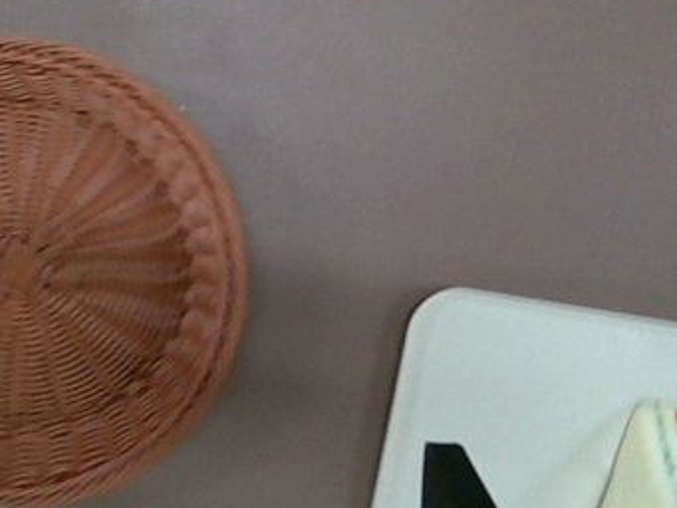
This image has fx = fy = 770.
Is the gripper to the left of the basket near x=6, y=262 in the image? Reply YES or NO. NO
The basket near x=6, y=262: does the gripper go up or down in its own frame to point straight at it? Down
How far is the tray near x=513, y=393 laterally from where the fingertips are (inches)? Right 7.7 inches
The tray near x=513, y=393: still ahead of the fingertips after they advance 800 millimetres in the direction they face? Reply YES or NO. NO
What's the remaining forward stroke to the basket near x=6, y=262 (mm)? 346 millimetres
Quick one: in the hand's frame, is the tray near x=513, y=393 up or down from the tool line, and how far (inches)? Down 5.7 inches
